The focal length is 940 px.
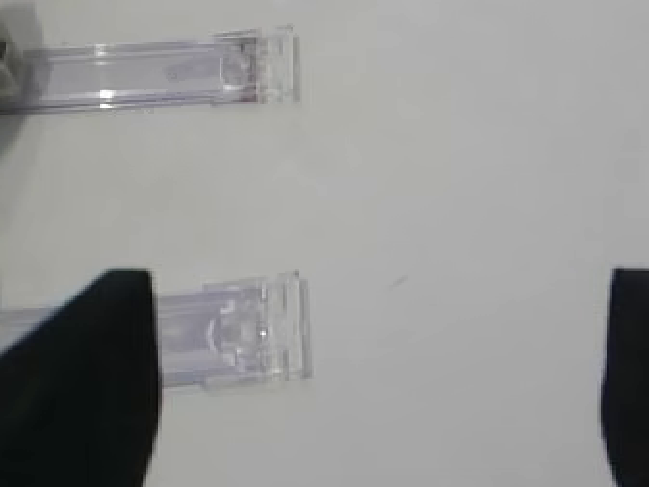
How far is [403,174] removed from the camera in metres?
0.356

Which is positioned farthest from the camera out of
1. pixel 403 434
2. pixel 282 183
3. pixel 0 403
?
pixel 282 183

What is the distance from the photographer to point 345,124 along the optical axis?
37.0 cm

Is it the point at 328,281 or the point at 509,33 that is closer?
the point at 328,281

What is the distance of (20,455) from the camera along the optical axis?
0.269 ft

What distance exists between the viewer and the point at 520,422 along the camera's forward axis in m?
0.305

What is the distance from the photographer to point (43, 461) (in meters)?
0.087

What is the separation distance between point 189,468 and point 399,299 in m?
0.087

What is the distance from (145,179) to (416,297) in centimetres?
11.2

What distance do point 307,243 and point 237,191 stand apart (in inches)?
1.38

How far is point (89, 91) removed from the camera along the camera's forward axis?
1.248 ft

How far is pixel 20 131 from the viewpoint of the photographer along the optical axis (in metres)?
0.369

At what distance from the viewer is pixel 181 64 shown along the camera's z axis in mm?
388

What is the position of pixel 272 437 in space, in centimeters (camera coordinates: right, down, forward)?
(-1.6, 6.0, 30.4)

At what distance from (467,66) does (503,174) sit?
58mm

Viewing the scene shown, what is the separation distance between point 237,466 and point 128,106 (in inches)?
6.02

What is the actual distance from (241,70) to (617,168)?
156mm

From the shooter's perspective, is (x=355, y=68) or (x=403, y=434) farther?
(x=355, y=68)

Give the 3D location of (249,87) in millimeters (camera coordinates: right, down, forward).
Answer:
(-31, -63, 380)

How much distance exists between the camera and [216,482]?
0.980 feet

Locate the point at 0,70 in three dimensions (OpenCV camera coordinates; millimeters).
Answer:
(-120, -65, 355)

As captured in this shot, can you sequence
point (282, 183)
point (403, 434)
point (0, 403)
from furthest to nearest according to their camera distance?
point (282, 183) > point (403, 434) > point (0, 403)

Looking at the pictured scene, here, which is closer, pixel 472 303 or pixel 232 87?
pixel 472 303
